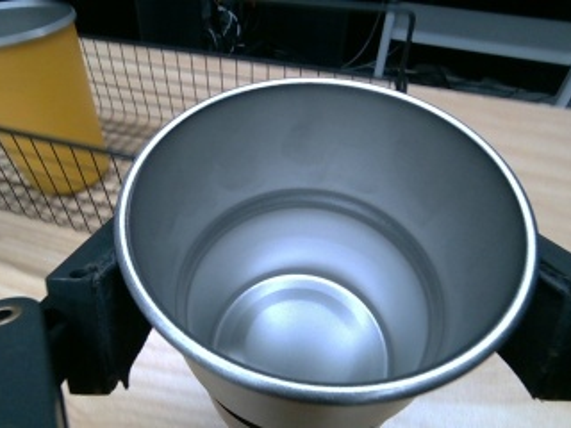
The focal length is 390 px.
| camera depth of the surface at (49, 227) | 26 centimeters. |
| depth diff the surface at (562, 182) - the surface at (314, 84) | 22 centimeters. |
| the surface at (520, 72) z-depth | 185 centimeters. |
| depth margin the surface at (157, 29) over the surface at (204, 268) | 152 centimeters. |
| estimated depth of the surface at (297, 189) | 11 centimeters. |
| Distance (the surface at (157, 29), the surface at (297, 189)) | 179 centimeters. |
